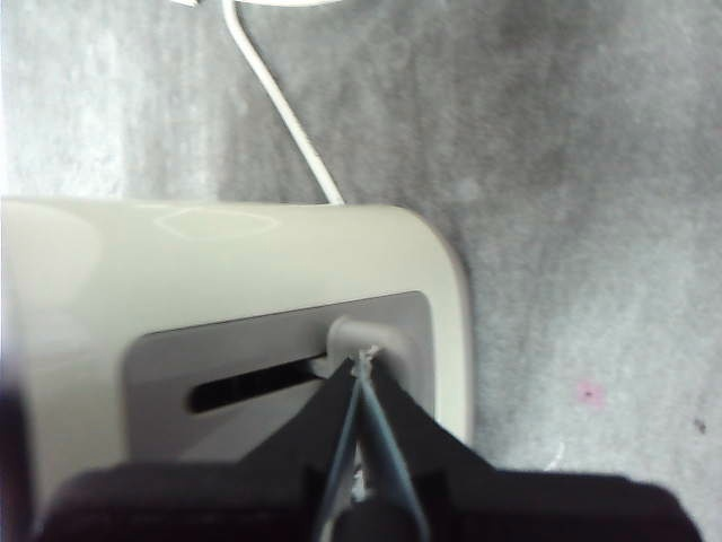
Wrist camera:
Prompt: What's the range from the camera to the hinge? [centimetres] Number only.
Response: Hinge not found

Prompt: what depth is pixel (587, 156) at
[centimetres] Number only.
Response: 18.7

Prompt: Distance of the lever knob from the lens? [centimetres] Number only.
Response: 15.0

